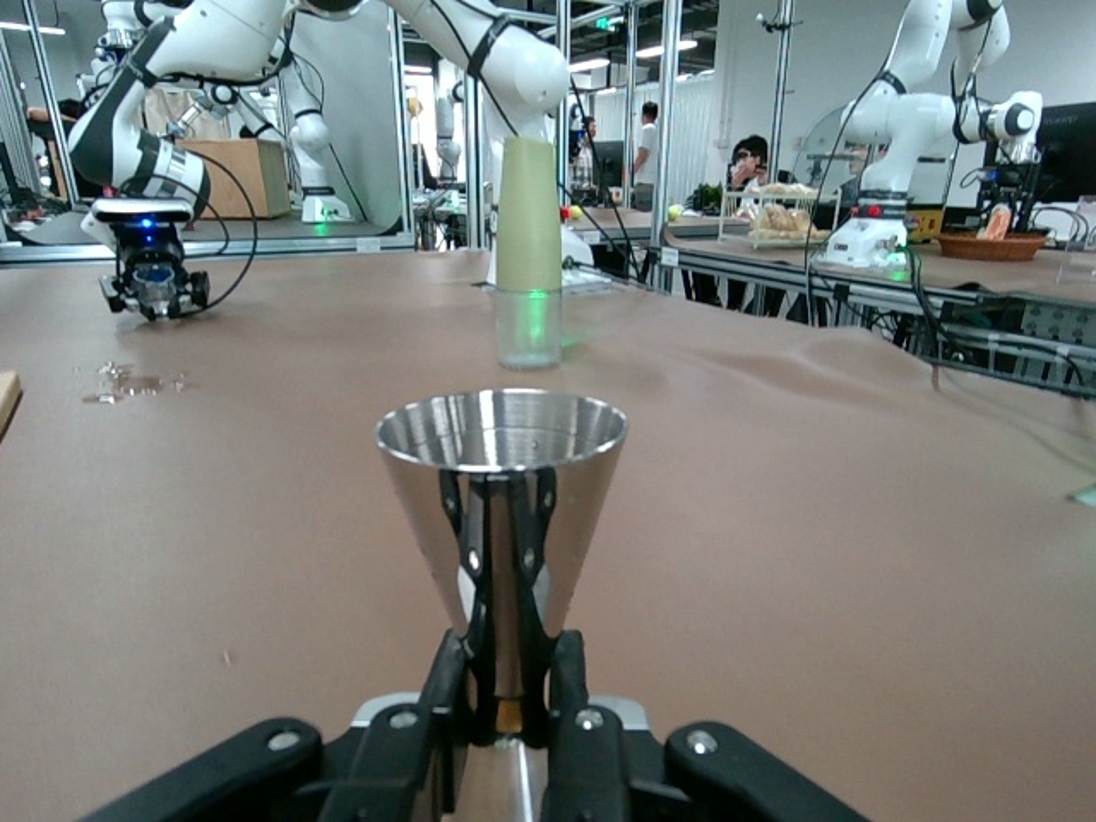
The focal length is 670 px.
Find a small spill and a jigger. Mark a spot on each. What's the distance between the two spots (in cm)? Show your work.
Small spill: at (120, 384), depth ≈ 65.8 cm
Jigger: at (500, 471), depth ≈ 11.0 cm
Gap across the image ≈ 42.7 cm
Depth gap = 65.8 - 11.0 = 54.8 cm
Total distance = sqrt(gap across the image^2 + depth gap^2) = sqrt(42.7^2 + 54.8^2) = 69.5 cm
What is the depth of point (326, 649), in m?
0.292
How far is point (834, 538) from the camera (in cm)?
38.8
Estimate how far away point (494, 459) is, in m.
0.159
